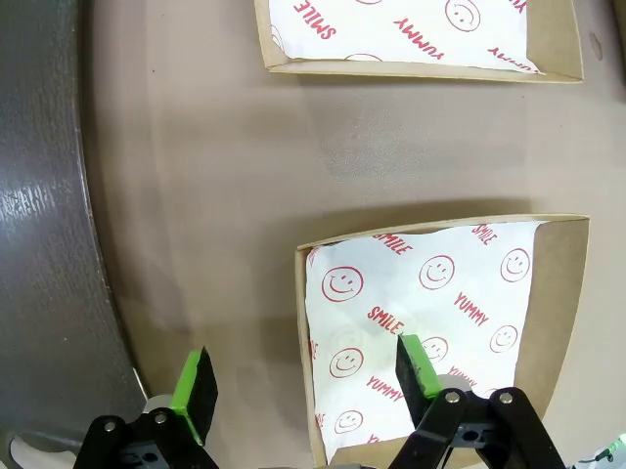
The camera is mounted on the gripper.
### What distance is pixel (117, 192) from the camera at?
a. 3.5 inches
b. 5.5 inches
b.

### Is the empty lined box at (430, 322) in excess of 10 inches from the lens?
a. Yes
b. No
b.

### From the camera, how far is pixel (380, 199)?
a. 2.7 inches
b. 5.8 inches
b.

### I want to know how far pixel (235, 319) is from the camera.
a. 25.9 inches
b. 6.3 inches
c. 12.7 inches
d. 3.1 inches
b.

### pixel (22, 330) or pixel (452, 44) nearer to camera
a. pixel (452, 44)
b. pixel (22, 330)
a.

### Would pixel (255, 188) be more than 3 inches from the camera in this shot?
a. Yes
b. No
a.

